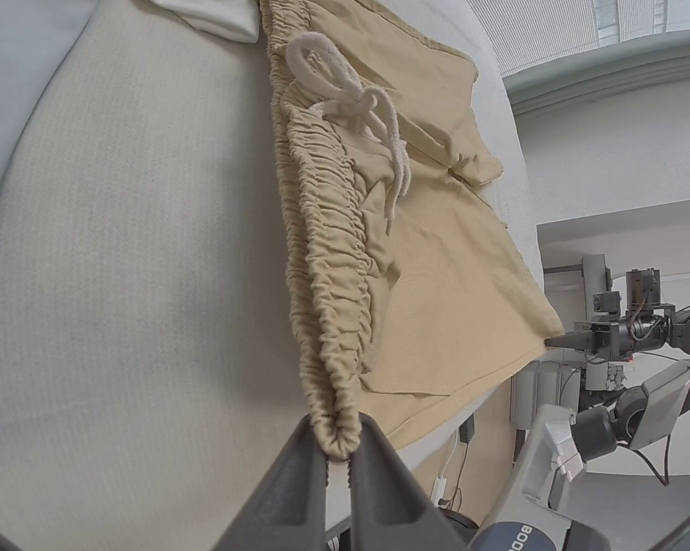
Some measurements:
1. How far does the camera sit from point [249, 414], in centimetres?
Somewhere near 13 cm.
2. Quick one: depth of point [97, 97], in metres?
I'd estimate 0.09 m.
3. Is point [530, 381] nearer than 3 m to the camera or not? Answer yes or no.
Yes.
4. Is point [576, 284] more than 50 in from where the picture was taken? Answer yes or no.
Yes.
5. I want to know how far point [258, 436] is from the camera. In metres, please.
It's roughly 0.13 m from the lens.
